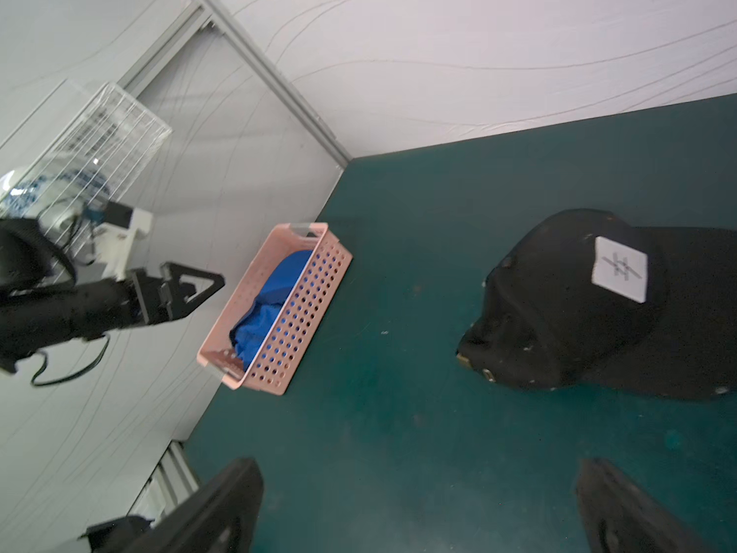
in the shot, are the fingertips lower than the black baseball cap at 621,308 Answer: Yes.
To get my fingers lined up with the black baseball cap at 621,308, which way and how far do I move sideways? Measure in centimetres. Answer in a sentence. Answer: I'd say 17.8 cm right.
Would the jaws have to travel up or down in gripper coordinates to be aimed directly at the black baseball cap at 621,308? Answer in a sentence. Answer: You'd move down.
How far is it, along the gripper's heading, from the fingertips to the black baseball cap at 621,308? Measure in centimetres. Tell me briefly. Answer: Something like 19.1 cm.
